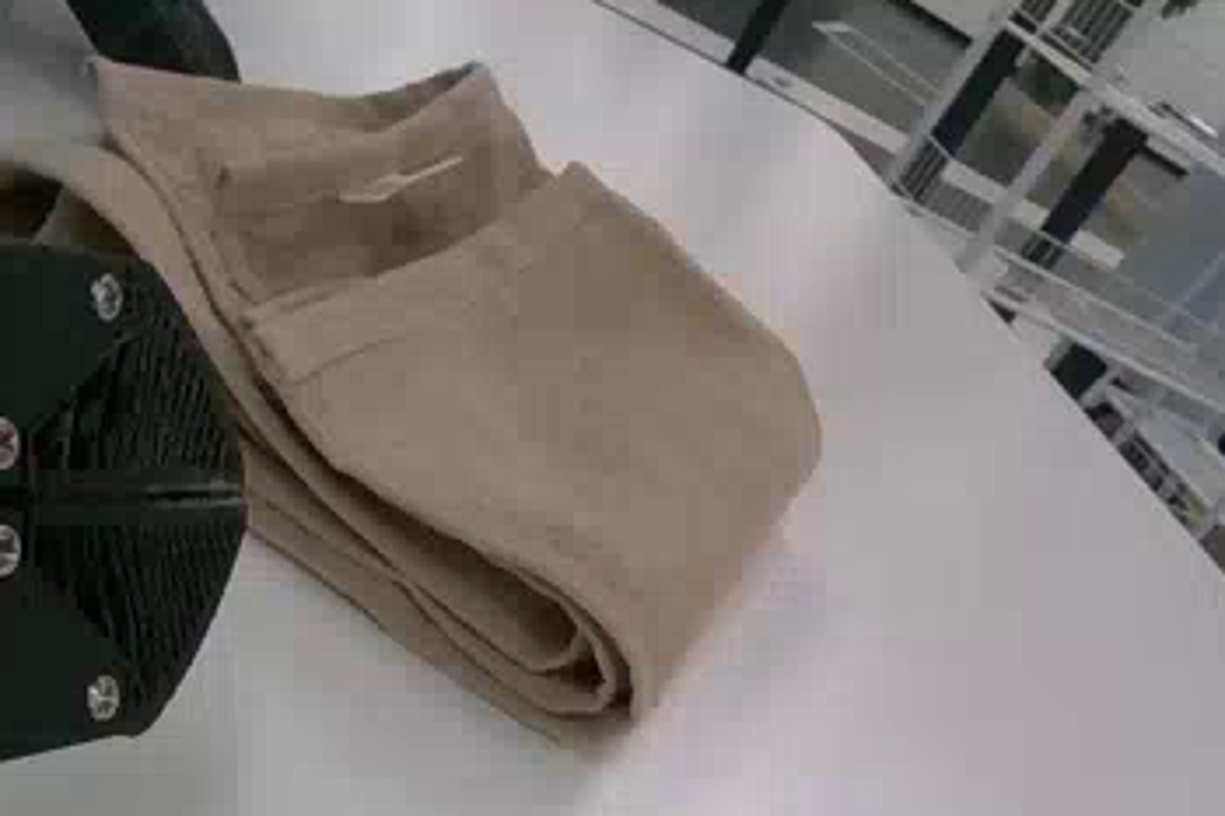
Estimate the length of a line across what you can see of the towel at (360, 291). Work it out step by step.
True size ≈ 20.9 cm
Endpoints: (99, 63), (715, 603)
Apparent size = √((715 − 99)² + (603 − 63)²) = 819 px
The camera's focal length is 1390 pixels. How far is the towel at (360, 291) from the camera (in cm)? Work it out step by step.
Distance from the camera = focal length × true size ÷ apparent size = 1390 × 20.9 ÷ 819 = 35.5 cm
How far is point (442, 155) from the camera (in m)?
0.419
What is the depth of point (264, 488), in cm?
32.5
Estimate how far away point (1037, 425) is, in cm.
74.9
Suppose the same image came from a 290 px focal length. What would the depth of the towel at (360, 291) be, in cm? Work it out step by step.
Distance from the camera = focal length × true size ÷ apparent size = 290 × 20.9 ÷ 819 = 7.4 cm
